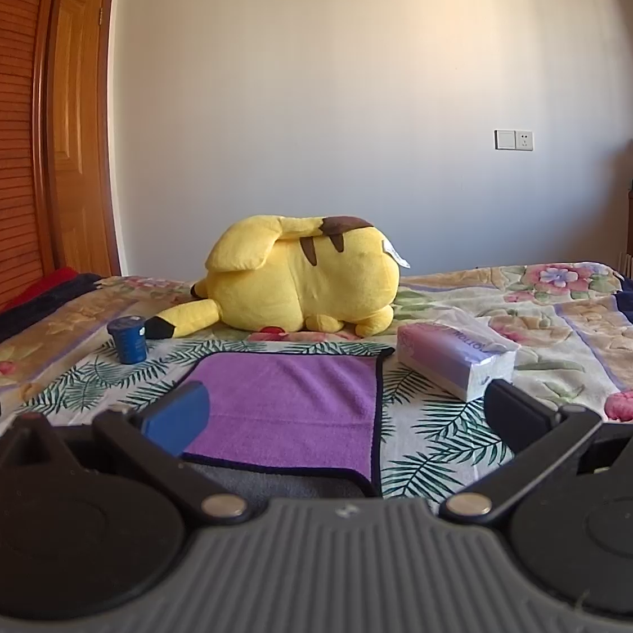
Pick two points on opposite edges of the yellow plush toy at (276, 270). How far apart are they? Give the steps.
True span ≈ 20.9 cm
Edges: (276, 216), (277, 327)
Span in pixels = sqrt((277 - 276)^2 + (327 - 216)^2) = 111 px
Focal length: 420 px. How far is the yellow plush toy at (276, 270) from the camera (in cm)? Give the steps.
Distance = focal length * true span / span in pixels = 420 * 20.9 / 111 = 79.1 cm
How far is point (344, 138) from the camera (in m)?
1.63
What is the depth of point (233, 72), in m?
1.59
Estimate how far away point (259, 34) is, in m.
1.54
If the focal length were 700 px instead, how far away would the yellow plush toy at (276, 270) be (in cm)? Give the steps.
Distance = focal length * true span / span in pixels = 700 * 20.9 / 111 = 131.8 cm
